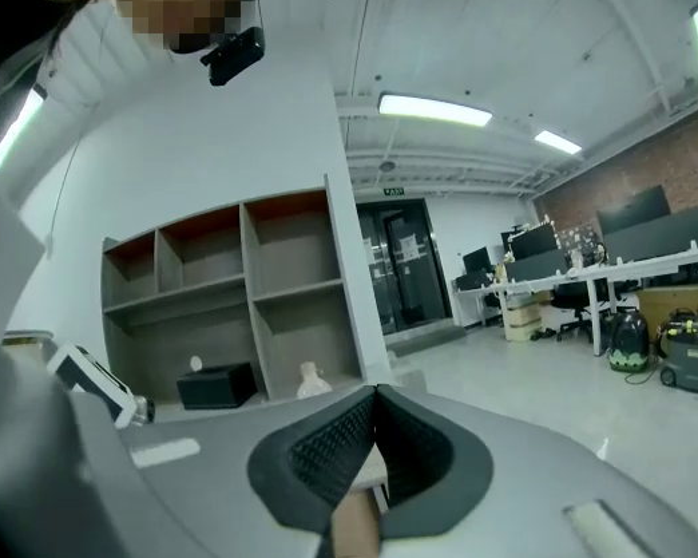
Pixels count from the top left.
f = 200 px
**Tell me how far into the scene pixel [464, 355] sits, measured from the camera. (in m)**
2.091 metres

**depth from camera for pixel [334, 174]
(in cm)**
72.1 centimetres

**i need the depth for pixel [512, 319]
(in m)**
1.928 metres

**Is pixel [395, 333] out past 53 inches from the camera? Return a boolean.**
true

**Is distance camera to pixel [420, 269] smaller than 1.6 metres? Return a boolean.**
false

